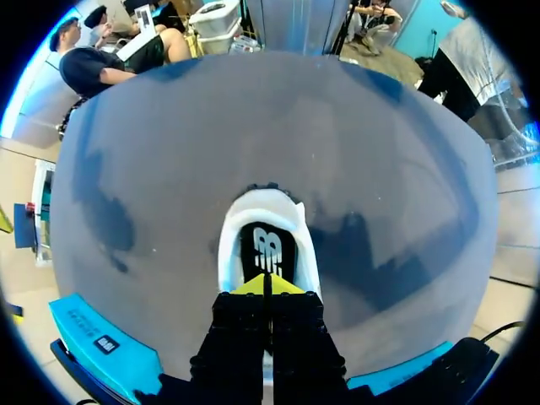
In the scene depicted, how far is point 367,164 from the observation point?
0.233 metres

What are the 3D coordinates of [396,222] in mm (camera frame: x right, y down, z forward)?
(197, 24, 224)

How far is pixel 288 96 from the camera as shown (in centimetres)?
24.6

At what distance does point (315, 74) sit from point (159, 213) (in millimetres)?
355

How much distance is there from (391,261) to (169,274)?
34.9 centimetres

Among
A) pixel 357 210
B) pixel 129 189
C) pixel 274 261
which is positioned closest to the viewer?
pixel 274 261

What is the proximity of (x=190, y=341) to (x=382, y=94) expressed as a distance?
57.5 cm

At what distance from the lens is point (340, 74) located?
246mm

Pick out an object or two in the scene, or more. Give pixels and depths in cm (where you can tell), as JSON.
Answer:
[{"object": "dark insole", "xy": [268, 248], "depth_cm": 18.2}, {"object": "shoe", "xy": [268, 202]}]

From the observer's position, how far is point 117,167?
255mm

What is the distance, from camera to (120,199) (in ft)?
0.820

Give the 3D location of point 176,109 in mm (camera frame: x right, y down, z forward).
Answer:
(-165, -175, 255)

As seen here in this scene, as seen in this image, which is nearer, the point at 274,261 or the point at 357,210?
the point at 274,261

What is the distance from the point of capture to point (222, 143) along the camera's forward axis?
245 millimetres

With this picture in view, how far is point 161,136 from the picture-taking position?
0.830ft

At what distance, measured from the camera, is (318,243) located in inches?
9.00
